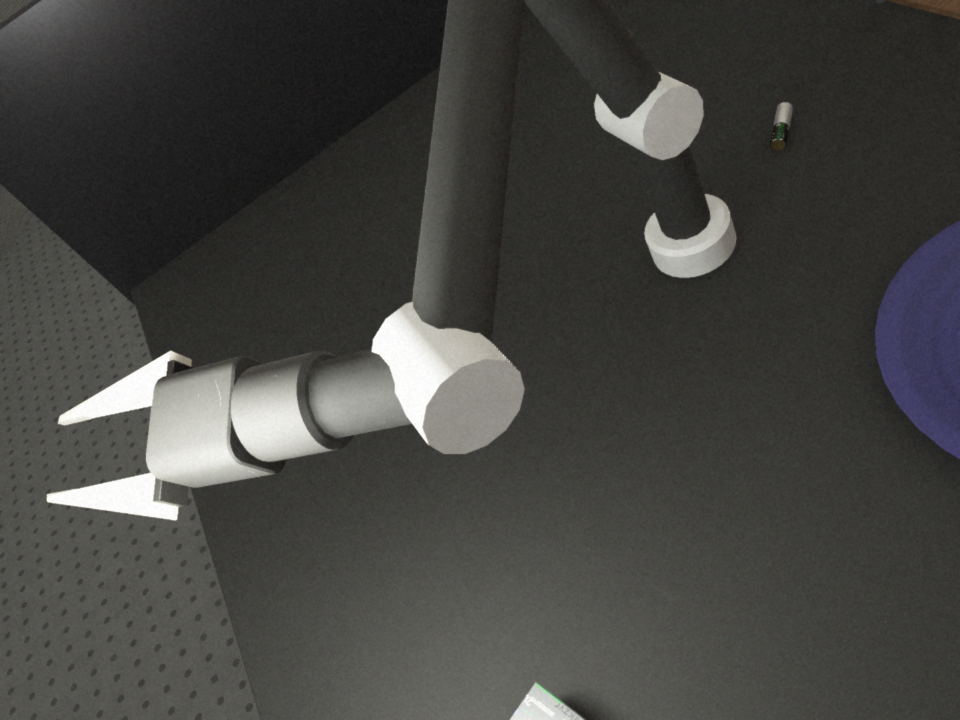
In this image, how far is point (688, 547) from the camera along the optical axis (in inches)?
23.54

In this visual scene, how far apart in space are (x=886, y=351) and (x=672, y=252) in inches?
7.50

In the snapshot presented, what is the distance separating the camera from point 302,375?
0.445m

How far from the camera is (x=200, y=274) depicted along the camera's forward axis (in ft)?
3.511

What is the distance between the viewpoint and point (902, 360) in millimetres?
597

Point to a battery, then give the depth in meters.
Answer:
(781, 126), 0.784 meters

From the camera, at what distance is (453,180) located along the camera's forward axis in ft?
1.437

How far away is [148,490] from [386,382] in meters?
0.176

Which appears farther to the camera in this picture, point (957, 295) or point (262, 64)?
point (262, 64)

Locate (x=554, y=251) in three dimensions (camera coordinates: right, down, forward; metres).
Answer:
(0.072, -0.105, 0.831)

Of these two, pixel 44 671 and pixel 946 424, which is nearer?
pixel 946 424

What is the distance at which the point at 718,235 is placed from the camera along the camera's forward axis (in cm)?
71.2

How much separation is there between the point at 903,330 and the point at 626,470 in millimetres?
221

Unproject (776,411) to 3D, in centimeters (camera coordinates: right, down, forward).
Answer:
(21.8, 3.8, 63.2)

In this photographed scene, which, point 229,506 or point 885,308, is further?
point 229,506

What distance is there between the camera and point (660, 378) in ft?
2.270

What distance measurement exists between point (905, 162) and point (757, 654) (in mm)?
433

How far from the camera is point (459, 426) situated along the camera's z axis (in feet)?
1.356
